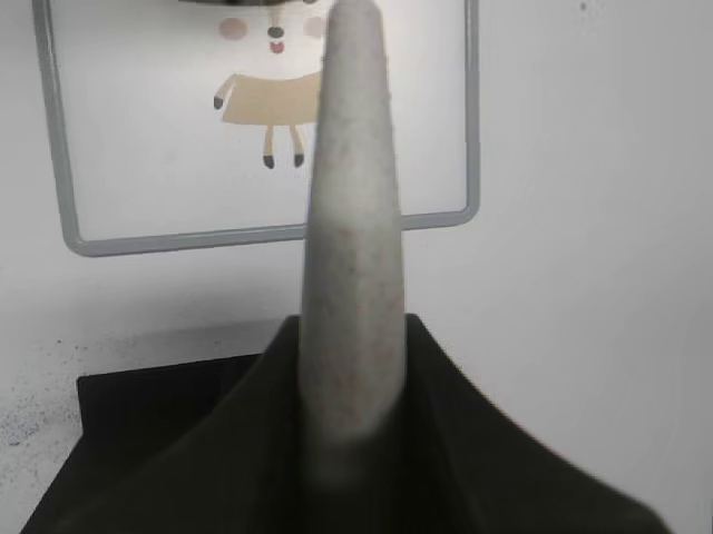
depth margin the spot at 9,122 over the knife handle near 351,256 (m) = 0.189
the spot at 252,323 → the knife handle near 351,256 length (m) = 0.237
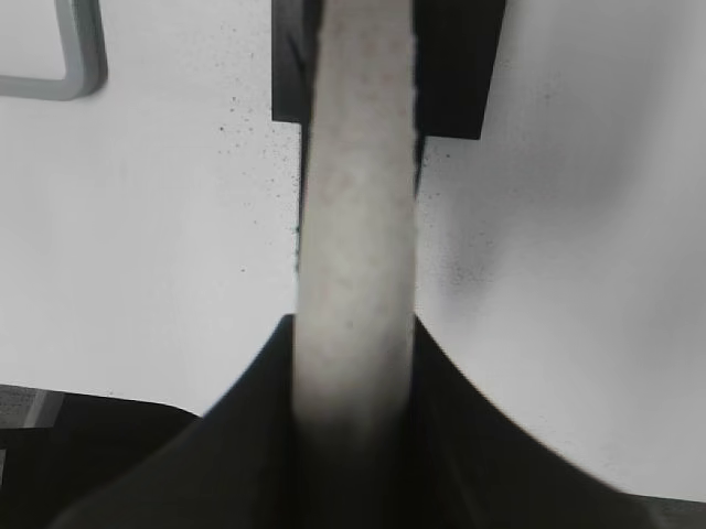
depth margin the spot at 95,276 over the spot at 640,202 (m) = 0.038
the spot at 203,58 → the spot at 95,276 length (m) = 0.117
